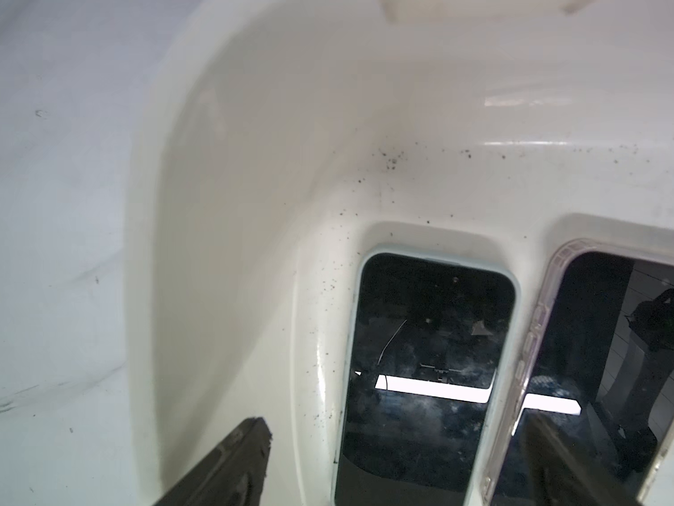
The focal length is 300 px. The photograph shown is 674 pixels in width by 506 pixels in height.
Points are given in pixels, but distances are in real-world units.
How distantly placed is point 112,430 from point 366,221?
0.20m

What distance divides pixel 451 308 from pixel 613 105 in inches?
4.01

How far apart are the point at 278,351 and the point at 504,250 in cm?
12.2

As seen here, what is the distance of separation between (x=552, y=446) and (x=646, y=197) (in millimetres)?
108

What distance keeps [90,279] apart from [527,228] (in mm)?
222

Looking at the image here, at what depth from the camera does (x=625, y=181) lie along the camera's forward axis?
10.8 centimetres

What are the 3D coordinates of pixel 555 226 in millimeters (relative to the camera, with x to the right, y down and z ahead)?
(96, -11, 118)

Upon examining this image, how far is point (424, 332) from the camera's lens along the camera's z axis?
0.14m

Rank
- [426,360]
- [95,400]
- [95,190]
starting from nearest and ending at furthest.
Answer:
[426,360] < [95,190] < [95,400]

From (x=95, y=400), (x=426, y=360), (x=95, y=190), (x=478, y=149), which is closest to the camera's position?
(x=478, y=149)

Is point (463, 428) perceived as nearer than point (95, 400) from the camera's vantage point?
Yes

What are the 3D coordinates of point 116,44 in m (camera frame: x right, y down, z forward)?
(-0.095, -0.085, 0.150)

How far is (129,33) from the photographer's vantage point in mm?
147

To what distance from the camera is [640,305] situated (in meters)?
0.11

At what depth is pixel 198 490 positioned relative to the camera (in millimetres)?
70

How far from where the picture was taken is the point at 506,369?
0.14m

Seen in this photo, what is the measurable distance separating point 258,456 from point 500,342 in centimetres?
11.0

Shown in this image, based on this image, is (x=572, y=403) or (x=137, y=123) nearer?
(x=572, y=403)

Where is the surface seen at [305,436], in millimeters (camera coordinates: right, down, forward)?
(-16, 96, 172)

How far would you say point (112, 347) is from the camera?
189 mm

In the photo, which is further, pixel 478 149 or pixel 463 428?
pixel 463 428

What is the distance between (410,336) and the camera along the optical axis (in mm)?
142

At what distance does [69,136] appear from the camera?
0.17 meters
